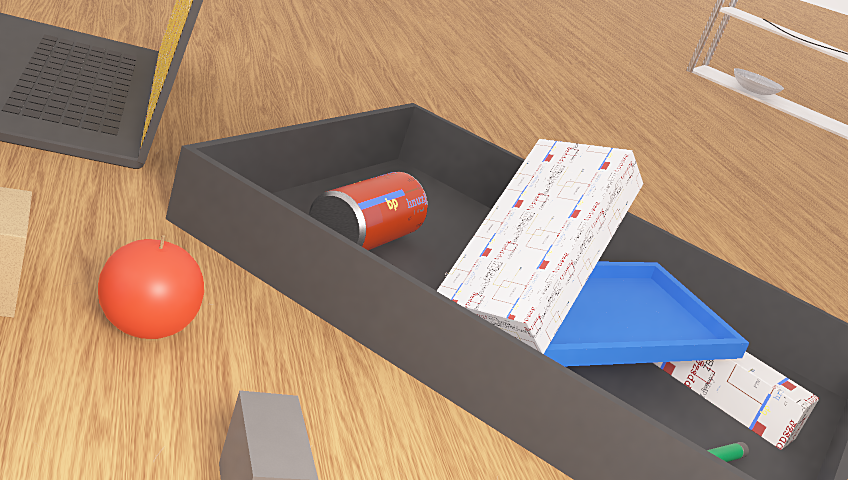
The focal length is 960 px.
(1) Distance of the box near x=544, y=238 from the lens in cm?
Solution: 78.8 centimetres.
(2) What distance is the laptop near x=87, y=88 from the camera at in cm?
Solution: 106.9 centimetres.
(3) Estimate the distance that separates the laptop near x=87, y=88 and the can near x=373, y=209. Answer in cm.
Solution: 39.6 centimetres.
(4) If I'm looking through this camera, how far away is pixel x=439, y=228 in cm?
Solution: 105.4 centimetres.
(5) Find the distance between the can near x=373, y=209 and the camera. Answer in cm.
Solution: 89.9 centimetres.
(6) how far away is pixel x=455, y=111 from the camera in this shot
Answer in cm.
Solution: 147.9 centimetres.
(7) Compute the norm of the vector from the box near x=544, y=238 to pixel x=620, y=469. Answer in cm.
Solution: 19.6 centimetres.
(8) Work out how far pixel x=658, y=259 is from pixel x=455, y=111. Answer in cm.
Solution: 51.7 centimetres.
